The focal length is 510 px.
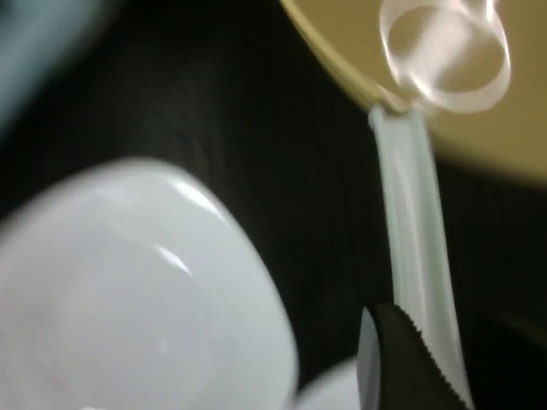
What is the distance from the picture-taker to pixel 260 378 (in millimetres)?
233

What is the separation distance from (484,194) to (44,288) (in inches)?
9.23

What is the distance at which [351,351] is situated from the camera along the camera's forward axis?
26.5cm

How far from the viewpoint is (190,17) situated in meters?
0.28

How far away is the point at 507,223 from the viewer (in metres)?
0.29

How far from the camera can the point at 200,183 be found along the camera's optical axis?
0.27 meters

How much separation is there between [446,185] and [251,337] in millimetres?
138

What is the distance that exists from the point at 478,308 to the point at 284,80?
0.16m

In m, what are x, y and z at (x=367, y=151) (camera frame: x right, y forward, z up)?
(0.052, 0.288, 0.029)

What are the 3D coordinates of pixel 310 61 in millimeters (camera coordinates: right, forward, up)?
(21, 292, 81)

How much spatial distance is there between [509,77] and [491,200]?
0.230 ft

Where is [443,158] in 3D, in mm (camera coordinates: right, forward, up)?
(94, 294, 26)

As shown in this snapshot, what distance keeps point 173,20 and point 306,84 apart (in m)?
0.08

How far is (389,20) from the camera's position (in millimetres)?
286

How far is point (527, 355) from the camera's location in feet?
0.32

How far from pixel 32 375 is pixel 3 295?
0.04 m

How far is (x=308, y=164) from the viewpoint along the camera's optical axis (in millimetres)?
281

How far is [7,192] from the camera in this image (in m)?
0.24
